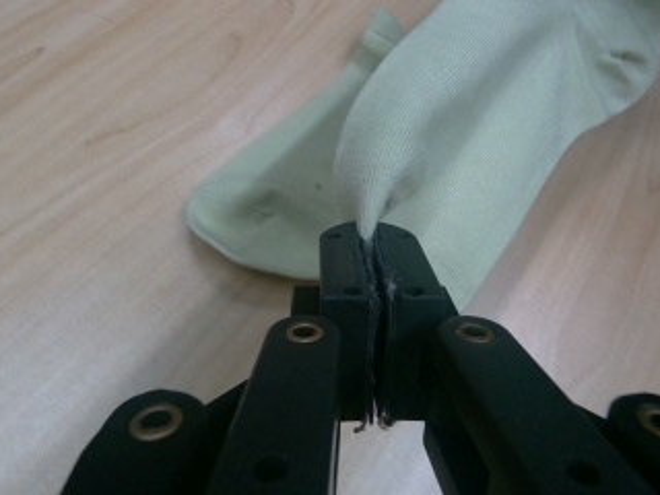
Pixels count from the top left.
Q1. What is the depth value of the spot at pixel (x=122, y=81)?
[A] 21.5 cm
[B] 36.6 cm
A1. [A] 21.5 cm

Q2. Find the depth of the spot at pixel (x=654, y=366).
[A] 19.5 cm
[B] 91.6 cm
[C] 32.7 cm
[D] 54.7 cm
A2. [A] 19.5 cm

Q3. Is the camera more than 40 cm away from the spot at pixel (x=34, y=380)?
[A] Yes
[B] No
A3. [B] No

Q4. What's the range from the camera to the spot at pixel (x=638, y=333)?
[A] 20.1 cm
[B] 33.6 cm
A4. [A] 20.1 cm

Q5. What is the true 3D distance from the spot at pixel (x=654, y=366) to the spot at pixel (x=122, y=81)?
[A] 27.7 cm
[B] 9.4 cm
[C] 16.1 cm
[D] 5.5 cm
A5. [A] 27.7 cm

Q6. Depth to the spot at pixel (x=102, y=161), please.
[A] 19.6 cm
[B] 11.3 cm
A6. [A] 19.6 cm

